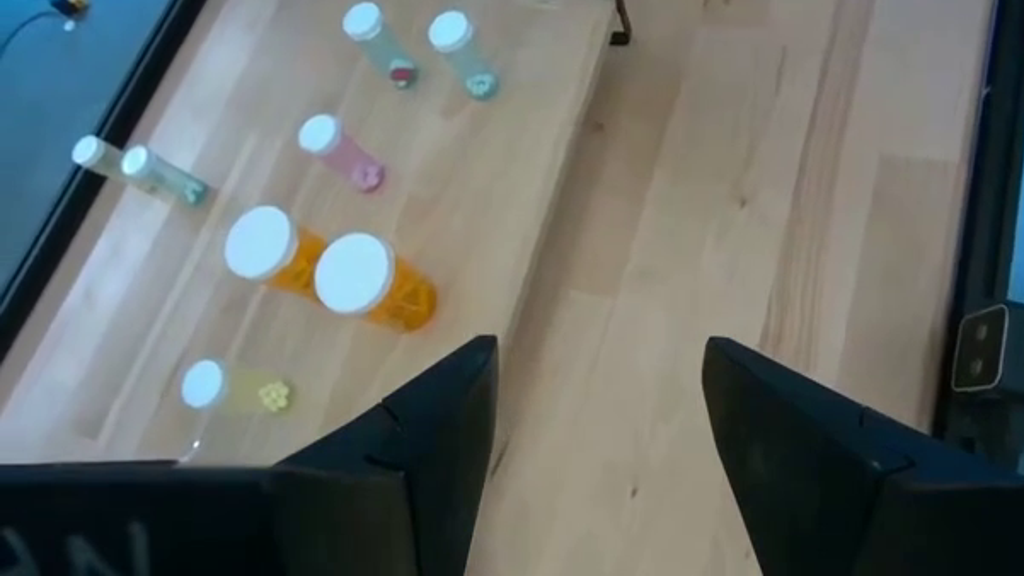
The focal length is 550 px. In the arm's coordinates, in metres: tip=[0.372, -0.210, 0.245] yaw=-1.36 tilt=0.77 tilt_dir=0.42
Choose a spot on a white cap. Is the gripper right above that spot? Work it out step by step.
White cap: at (353, 271)
Where the gripper would land: (649, 461)
Gap right in the picture ≈ -0.147 m
Gap up in the picture ≈ 0.091 m
Picture right, in the arm's axes = (cos(yaw), sin(yaw)) = (cos(-1.36), sin(-1.36)) = (0.209, -0.978)
Picture up, in the arm's axes = (-sin(yaw), cos(yaw)) = (0.978, 0.209)
Move = gap right × picture right + gap up × picture up = -0.147 × (0.209, -0.978) + 0.091 × (0.978, 0.209) = (0.058, 0.163) m
Goal = tip + move = (0.372, -0.210) + (0.058, 0.163) = (0.430, -0.047) m
Length of the move = √(0.058² + 0.163²) = 0.173 m
Lined up (within 0.02 m)? 0.173 ≥ 0.02, so no
